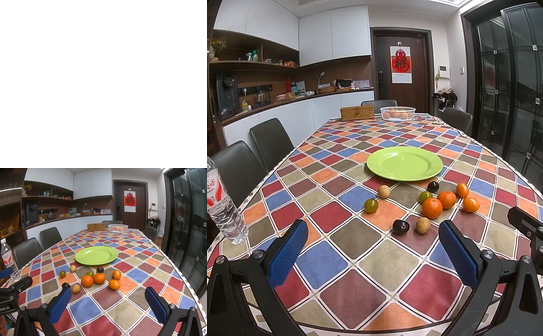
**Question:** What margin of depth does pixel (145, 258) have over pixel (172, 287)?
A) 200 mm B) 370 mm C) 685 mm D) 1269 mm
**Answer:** A

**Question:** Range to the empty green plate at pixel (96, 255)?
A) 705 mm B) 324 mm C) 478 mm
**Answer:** C

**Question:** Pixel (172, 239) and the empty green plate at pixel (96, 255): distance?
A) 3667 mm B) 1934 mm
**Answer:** B

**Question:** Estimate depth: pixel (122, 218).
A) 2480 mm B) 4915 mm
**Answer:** A

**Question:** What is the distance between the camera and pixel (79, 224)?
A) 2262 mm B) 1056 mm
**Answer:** A

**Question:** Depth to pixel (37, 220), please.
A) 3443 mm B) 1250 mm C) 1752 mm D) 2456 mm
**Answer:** B

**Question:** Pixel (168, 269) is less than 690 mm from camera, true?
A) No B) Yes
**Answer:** B

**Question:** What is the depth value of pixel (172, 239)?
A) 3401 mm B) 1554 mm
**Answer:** B

